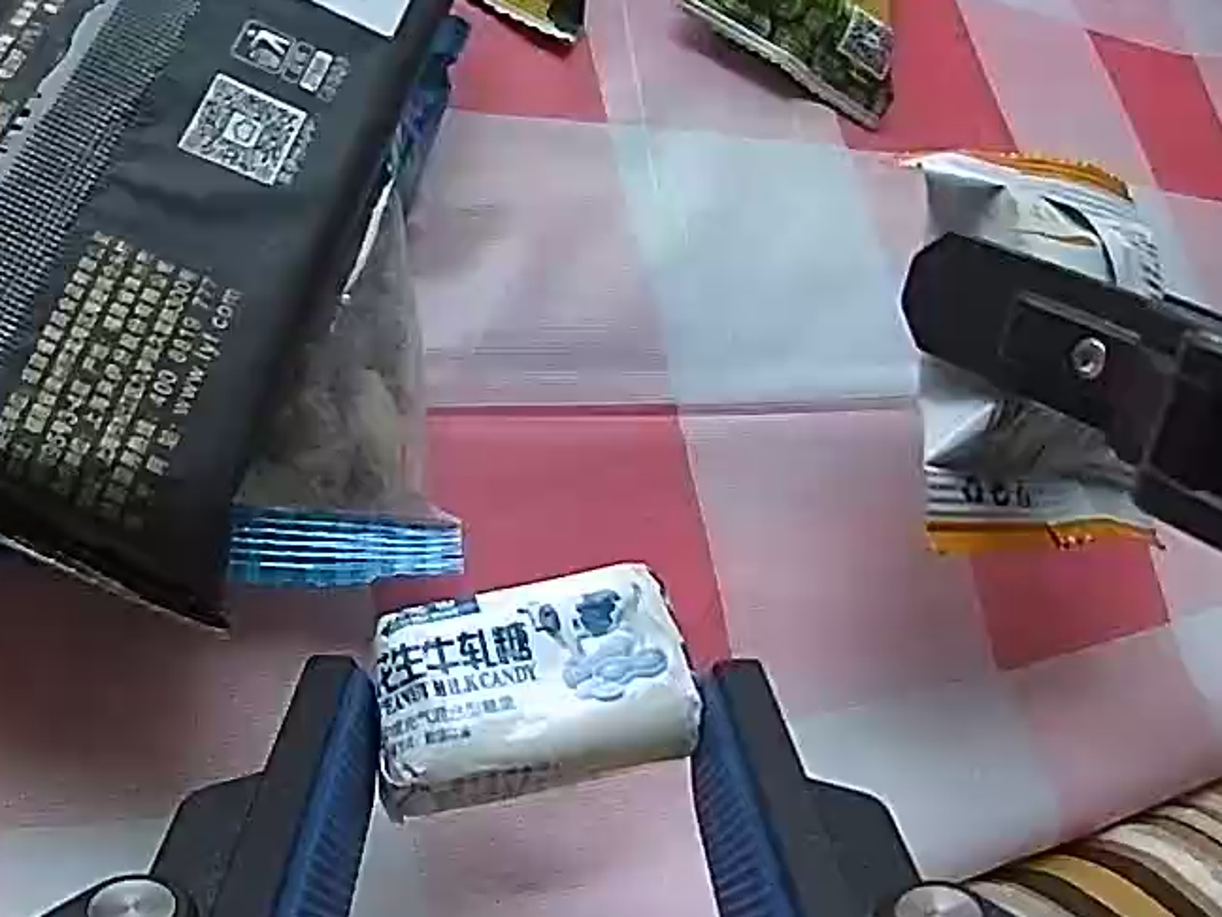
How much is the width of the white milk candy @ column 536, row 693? Roughly 2.2 cm
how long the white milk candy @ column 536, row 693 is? Roughly 3.2 cm
